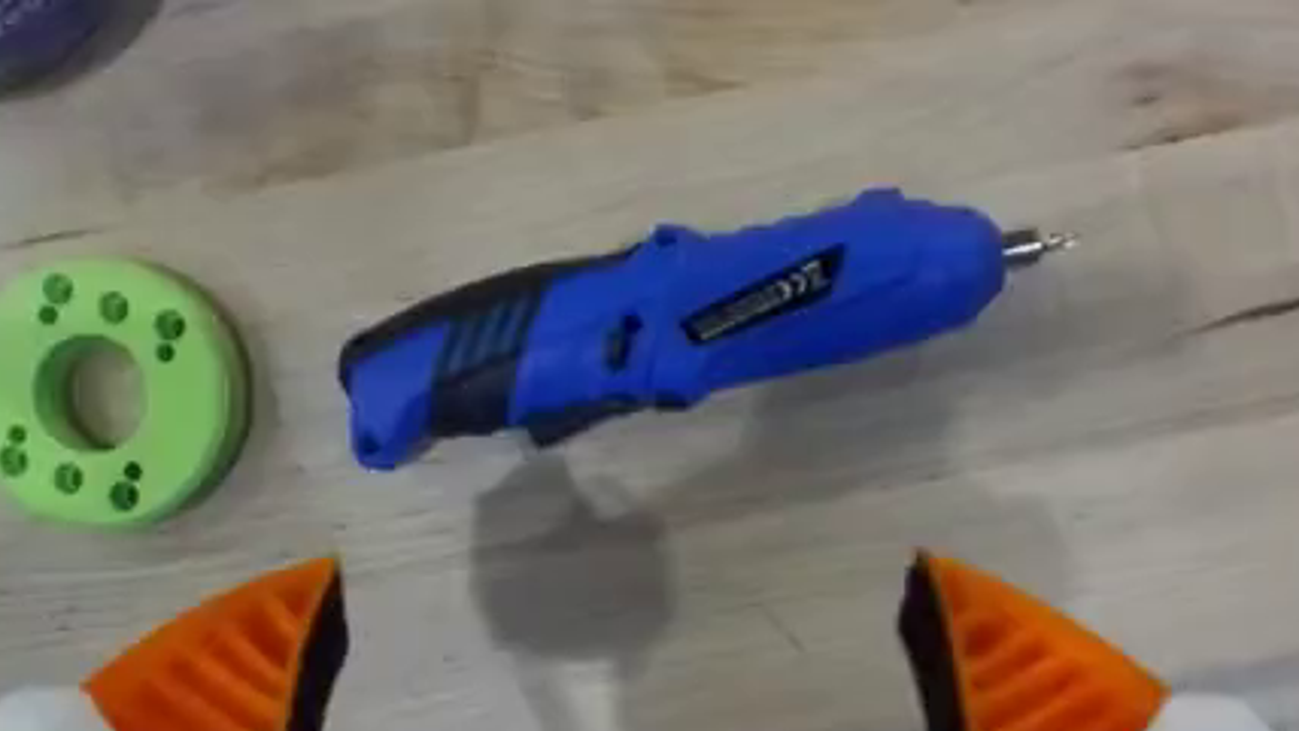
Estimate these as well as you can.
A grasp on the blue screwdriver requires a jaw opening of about 1.8 in.
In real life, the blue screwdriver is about 7.8 in long.
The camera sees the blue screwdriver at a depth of 12.3 in.
